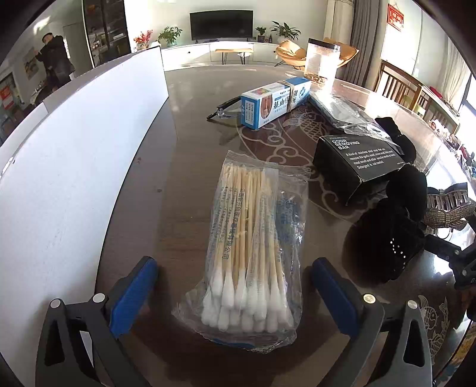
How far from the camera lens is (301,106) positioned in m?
0.235

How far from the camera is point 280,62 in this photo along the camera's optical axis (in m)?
1.862

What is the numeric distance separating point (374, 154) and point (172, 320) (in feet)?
0.700

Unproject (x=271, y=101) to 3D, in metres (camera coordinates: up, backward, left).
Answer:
(0.114, -0.174, -0.042)

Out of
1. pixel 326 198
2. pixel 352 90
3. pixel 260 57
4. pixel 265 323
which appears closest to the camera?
pixel 265 323

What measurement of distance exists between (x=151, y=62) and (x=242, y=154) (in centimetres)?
19.4

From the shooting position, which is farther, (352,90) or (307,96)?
(352,90)

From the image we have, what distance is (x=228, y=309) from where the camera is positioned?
0.244 feet

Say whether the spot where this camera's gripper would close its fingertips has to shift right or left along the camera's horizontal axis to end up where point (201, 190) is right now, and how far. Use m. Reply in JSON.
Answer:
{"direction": "left", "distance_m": 0.025}

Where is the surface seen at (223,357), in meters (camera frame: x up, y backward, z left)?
(-0.085, -0.078, 0.005)

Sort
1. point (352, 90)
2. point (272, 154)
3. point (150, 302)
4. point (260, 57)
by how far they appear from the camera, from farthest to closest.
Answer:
point (260, 57), point (352, 90), point (272, 154), point (150, 302)

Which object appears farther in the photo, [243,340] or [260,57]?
[260,57]

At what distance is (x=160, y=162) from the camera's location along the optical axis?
0.163m

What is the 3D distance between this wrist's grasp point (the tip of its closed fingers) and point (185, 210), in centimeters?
4.8

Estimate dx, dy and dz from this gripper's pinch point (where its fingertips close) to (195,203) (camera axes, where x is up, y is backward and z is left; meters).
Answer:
(0.037, -0.006, 0.029)

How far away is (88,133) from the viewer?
0.308ft

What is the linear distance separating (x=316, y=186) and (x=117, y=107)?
0.641 ft

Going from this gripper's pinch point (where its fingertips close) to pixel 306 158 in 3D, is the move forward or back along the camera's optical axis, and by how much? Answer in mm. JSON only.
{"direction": "forward", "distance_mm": 34}

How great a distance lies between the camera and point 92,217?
4.23 inches

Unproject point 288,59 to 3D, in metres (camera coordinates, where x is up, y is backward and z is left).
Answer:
(1.459, -1.318, -0.539)

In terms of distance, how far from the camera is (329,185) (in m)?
0.146

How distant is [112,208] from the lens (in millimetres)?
134

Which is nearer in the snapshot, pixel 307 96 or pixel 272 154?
pixel 272 154

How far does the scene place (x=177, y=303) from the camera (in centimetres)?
9.6

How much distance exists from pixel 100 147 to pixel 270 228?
0.140 m

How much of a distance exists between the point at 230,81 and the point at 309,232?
315 millimetres

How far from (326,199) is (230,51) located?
2449 mm
